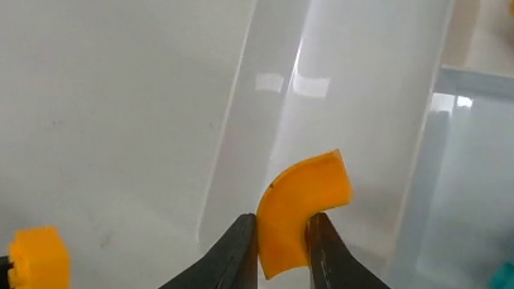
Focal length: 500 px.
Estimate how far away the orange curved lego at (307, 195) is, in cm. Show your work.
Actual span ≈ 4.1 cm
Edges: (261, 265), (337, 151)
Span in the image = √((337 - 261)² + (265 - 151)²) = 137 px
Depth = focal length × actual span / span in the image = 500 × 4.1 / 137 = 15.0 cm
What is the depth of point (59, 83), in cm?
34.0
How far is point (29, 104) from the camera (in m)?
0.355
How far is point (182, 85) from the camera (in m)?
0.285
